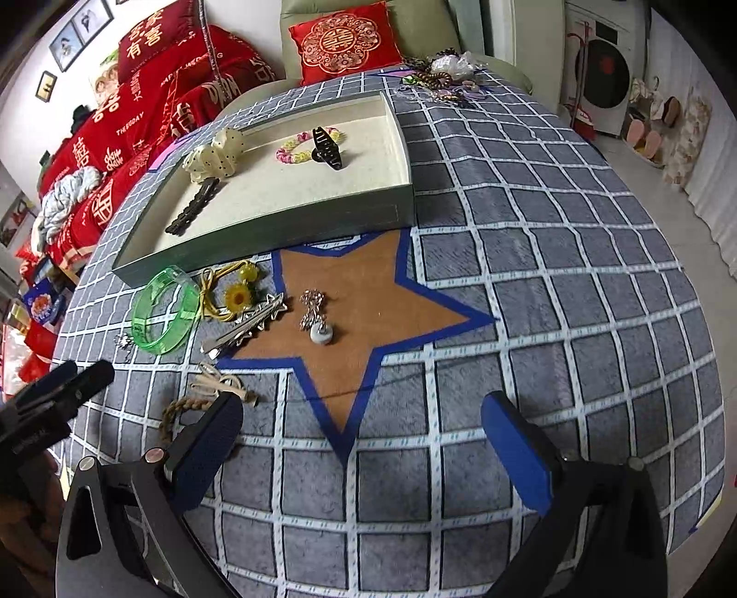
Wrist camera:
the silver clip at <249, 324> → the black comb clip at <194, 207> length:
18.6 centimetres
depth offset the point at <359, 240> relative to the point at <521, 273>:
3.6 centimetres
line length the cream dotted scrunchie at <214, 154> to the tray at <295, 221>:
17.5 centimetres
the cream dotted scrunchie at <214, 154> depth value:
24.0 centimetres
